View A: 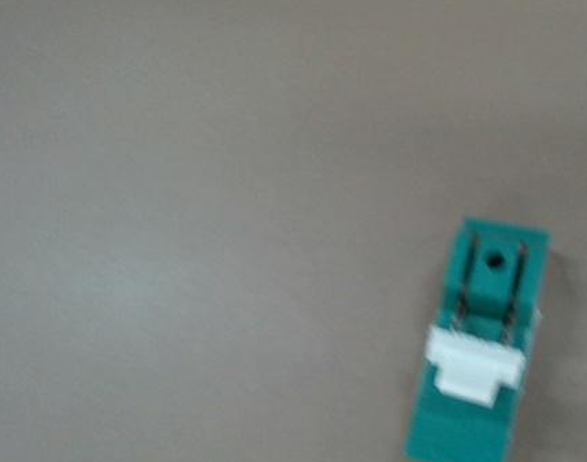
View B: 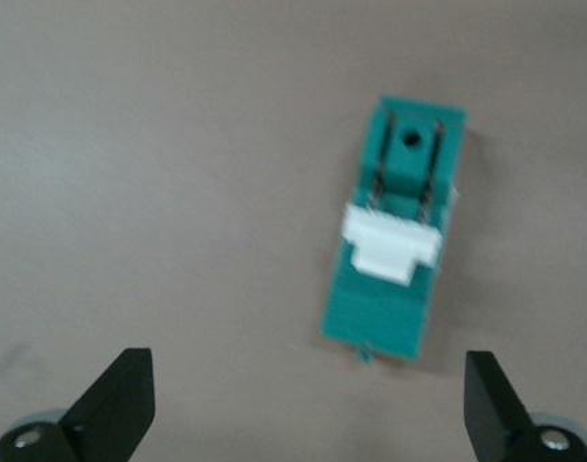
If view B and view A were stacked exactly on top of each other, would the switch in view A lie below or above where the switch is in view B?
below
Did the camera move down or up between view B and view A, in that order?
up
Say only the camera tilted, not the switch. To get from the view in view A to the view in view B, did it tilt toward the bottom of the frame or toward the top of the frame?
toward the bottom of the frame
